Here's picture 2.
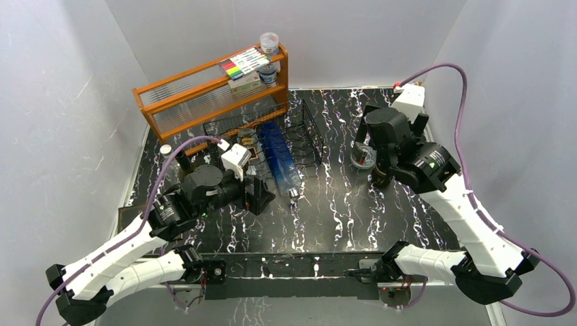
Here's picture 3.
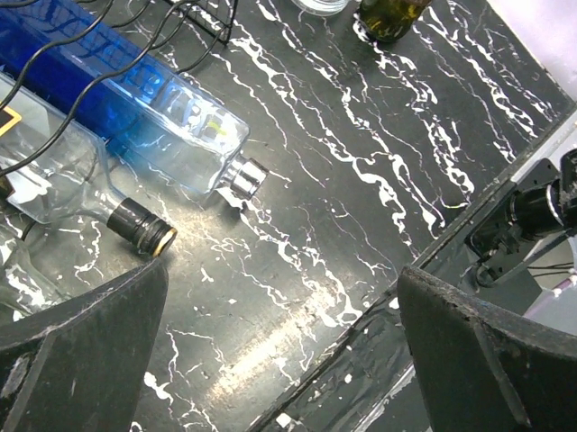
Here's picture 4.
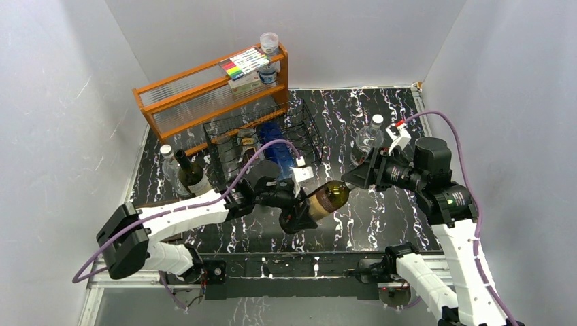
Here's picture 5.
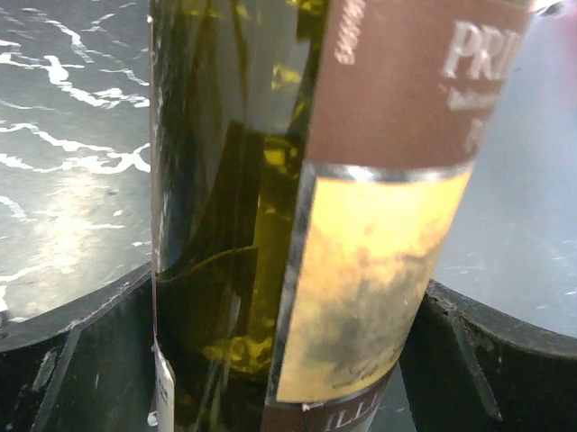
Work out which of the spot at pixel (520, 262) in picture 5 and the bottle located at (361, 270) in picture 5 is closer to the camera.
The bottle located at (361, 270) in picture 5 is closer to the camera.
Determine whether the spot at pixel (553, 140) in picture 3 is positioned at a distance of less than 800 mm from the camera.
Yes.
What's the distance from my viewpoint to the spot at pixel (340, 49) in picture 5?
Depth: 64 mm.
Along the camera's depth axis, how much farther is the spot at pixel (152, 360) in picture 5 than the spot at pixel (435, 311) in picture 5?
Close to 23 mm.
